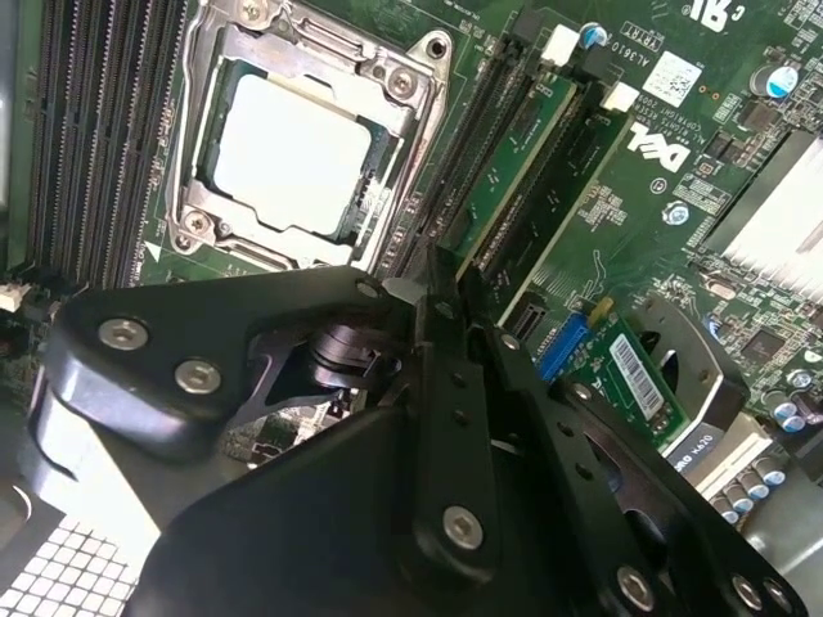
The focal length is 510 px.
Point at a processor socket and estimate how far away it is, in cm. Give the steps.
Location: (310, 122)
Endpoints: (180, 124), (424, 153)
Size in pixels = √((424 - 180)² + (153 - 124)²) = 246 px
Actual size ≈ 7.8 cm
Distance from the camera = focal length × actual size / size in pixels = 510 × 7.8 / 246 = 16.2 cm
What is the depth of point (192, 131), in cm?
16.1
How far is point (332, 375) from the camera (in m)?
0.113
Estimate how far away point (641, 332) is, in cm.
15.4
